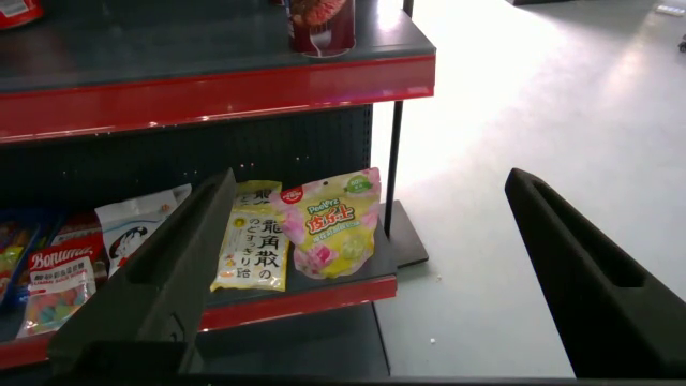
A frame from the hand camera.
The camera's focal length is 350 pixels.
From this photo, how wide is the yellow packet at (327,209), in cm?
Somewhere near 15.0 cm.

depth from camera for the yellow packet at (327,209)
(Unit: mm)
Somewhere near 564 mm.

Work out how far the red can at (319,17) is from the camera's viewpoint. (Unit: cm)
30.5 cm.

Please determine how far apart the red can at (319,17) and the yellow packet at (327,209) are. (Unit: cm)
Looks like 31.4 cm.

